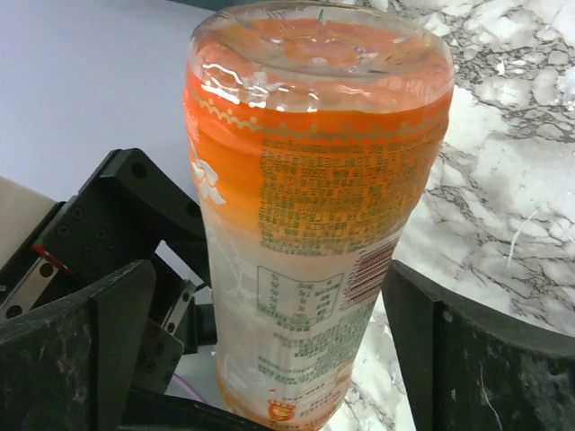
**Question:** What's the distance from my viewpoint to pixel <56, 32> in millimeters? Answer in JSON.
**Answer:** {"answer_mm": 556}

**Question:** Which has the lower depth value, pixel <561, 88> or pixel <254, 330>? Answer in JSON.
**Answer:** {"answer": "pixel <254, 330>"}

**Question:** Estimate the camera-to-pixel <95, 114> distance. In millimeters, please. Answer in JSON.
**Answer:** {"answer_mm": 635}

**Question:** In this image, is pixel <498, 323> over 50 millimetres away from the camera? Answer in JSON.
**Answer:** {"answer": true}

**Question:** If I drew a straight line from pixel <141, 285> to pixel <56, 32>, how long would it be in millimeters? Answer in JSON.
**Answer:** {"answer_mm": 586}

